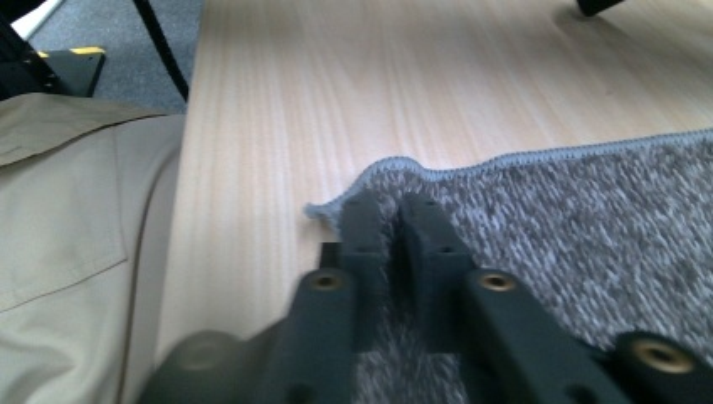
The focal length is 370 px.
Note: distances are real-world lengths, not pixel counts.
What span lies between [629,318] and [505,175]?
0.165 feet

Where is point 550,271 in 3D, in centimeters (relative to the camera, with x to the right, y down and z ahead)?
(5.0, 1.8, 9.3)

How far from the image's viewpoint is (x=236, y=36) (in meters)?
0.178

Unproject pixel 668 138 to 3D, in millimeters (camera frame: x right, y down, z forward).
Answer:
(114, -23, 132)

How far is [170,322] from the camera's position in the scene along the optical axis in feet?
0.347

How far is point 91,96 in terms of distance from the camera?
1.078 metres

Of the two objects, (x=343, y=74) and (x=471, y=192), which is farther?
(x=343, y=74)

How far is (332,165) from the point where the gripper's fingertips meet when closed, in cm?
3.5

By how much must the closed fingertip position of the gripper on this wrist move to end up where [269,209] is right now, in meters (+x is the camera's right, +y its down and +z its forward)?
(-0.038, -0.004, 0.014)

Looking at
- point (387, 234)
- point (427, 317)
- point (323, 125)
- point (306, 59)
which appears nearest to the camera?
point (427, 317)

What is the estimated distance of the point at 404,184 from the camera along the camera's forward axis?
112 mm

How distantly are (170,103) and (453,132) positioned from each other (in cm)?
111.6

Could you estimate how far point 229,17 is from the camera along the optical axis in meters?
0.187

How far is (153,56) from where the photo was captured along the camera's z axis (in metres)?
1.180

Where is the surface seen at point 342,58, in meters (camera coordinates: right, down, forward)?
(-0.006, -0.066, 0.169)

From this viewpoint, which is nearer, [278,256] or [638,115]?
[278,256]

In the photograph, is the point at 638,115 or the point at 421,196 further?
the point at 638,115

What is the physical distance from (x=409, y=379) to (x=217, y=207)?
3.32 inches

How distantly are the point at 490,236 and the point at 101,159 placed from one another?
20.6cm

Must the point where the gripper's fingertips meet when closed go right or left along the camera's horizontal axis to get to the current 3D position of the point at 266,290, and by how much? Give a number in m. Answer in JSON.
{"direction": "left", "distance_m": 0.036}

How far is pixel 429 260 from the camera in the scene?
2.90 inches

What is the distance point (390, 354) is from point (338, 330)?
0.101 feet

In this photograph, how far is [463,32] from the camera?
7.04 inches

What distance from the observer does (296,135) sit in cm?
14.4

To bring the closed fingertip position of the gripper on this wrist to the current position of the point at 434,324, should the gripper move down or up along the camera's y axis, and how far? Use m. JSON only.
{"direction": "down", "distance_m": 0.019}

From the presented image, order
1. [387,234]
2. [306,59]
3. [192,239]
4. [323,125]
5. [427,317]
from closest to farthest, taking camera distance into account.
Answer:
[427,317] < [387,234] < [192,239] < [323,125] < [306,59]

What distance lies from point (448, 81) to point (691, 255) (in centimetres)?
10.4
